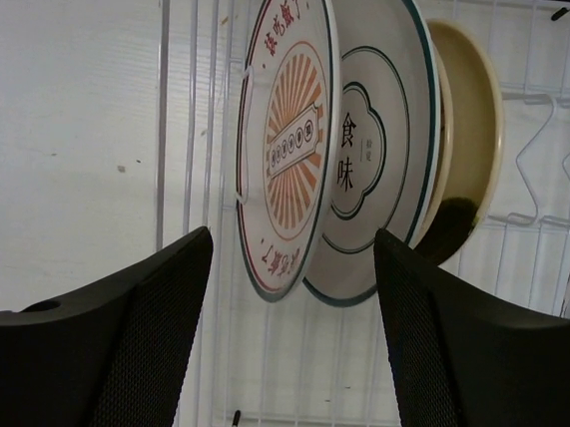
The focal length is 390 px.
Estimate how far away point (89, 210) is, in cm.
32.4
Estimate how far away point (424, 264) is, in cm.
10.5
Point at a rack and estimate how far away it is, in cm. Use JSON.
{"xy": [296, 361], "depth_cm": 34.4}
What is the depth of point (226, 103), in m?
0.312
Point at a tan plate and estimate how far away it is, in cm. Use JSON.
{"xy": [476, 157], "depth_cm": 18.3}
